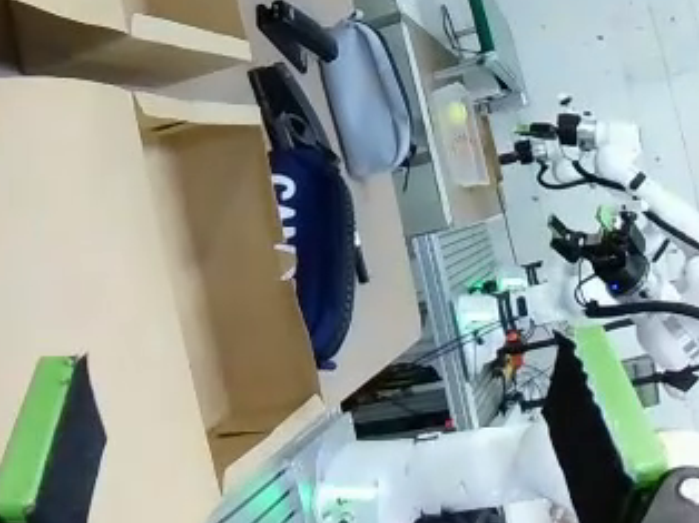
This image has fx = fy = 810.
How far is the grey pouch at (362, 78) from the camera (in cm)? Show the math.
Physical span: about 22.4 cm
Edges: (347, 20), (386, 170)
Apparent span = sqrt((386 - 347)^2 + (170 - 20)^2) = 155 px
Depth = focal length * physical span / apparent span = 810 * 22.4 / 155 = 117.1 cm
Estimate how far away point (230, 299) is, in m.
0.65
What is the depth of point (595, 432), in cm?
11.7
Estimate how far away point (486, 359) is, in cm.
216.2
